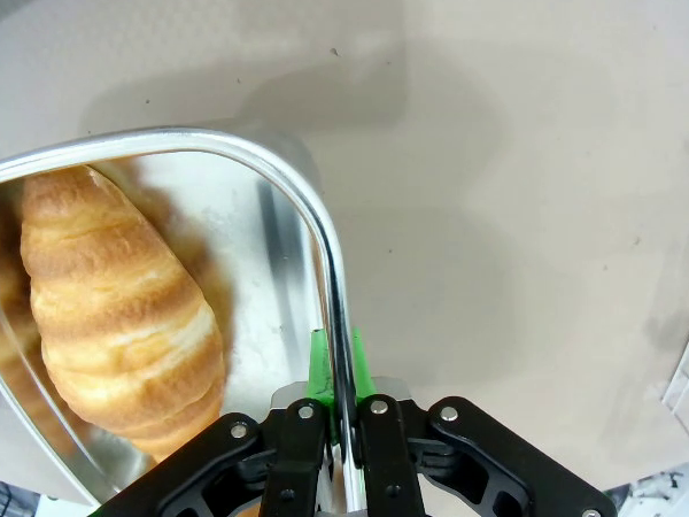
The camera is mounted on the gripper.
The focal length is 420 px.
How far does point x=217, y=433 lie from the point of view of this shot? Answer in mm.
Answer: 94 mm
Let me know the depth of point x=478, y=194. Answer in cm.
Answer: 19.4 cm
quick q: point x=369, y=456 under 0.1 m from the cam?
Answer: yes
